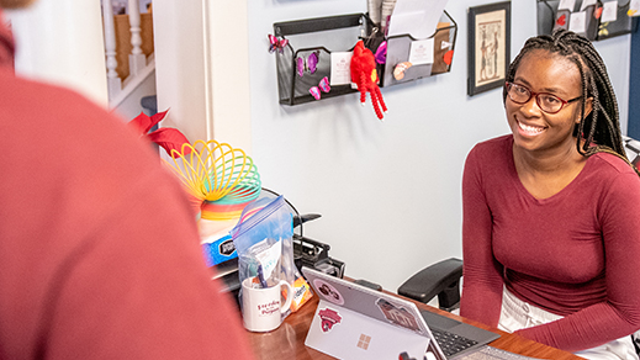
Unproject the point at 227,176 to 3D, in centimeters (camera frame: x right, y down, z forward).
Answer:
(-22, -1, 206)

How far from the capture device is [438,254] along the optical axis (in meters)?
2.86

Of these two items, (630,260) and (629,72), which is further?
(629,72)

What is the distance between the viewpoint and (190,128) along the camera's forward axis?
2.14 metres

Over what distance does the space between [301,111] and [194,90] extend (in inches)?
12.7

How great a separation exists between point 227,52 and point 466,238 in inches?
28.4

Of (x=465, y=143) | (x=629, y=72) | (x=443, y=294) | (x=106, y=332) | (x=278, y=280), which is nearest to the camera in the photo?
(x=106, y=332)

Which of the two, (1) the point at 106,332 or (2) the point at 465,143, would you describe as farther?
(2) the point at 465,143

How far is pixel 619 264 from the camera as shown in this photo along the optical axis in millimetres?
1739

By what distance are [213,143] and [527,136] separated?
750 mm

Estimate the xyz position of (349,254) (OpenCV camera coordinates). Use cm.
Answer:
(9, 22, 253)

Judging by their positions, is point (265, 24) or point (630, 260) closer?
point (630, 260)

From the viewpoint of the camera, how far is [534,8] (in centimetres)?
298

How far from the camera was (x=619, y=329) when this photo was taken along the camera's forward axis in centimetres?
175

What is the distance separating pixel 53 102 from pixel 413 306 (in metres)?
1.01

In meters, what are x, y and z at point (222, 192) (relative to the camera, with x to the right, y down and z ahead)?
(-0.22, 0.03, 1.92)

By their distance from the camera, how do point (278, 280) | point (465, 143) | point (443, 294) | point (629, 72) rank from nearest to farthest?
point (278, 280) < point (443, 294) < point (465, 143) < point (629, 72)

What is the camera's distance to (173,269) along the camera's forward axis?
17.2 inches

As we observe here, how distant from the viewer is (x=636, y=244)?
1.72 m

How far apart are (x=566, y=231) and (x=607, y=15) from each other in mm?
1787

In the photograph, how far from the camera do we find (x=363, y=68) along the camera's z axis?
89.8 inches

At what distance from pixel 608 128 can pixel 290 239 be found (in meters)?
0.74

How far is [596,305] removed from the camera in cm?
179
